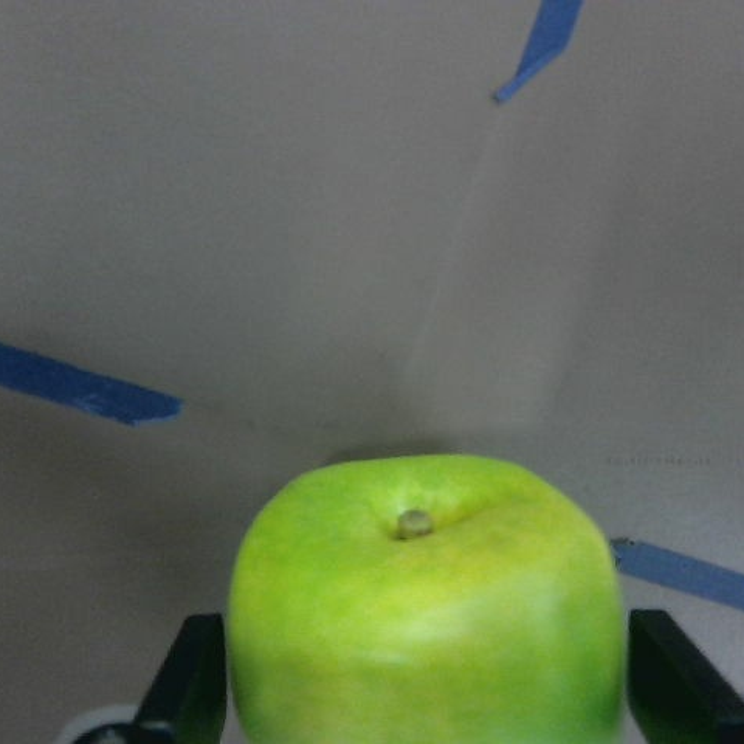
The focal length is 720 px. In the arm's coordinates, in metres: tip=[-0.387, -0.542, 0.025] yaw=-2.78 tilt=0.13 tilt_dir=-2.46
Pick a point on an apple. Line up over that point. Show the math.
Apple: pixel (425, 606)
Going straight down, the gripper lands at: (422, 632)
Gap right in the picture ≈ -0.006 m
Gap up in the picture ≈ 0.019 m
Picture right, in the arm's axes = (cos(yaw), sin(yaw)) = (cos(-2.78), sin(-2.78)) = (-0.935, -0.354)
Picture up, in the arm's axes = (-sin(yaw), cos(yaw)) = (0.354, -0.935)
Move = gap right × picture right + gap up × picture up = -0.006 × (-0.935, -0.354) + 0.019 × (0.354, -0.935) = (0.012, -0.016) m
Goal = tip + move = (-0.387, -0.542) + (0.012, -0.016) = (-0.375, -0.558) m
Distance to move = √(0.012² + (-0.016)²) = 0.02000 m
Lined up before the move (within 0.02 m)? 0.02000 ≥ 0.02, so no
